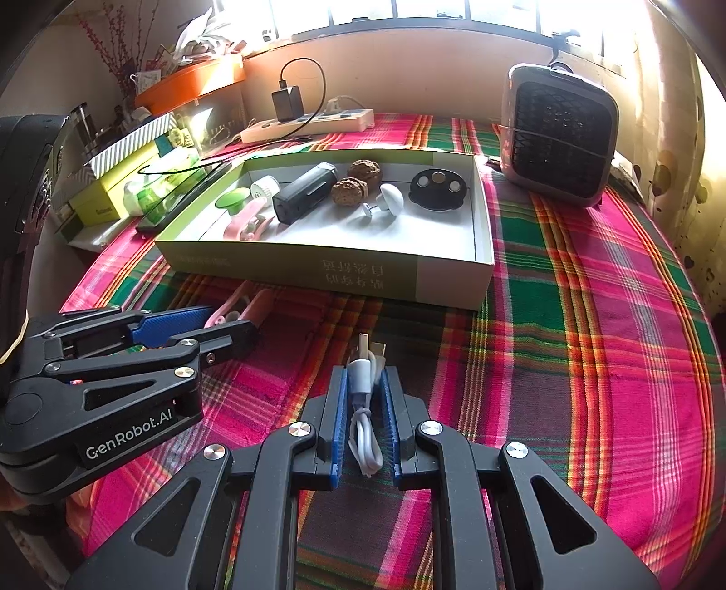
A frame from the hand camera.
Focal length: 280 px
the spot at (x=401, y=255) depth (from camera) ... 130 mm.
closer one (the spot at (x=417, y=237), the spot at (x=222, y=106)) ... The spot at (x=417, y=237).
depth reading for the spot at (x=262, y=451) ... 67 mm.
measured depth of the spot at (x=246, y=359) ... 145 mm.
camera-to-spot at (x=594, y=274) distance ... 153 mm.
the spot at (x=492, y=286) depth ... 158 mm.
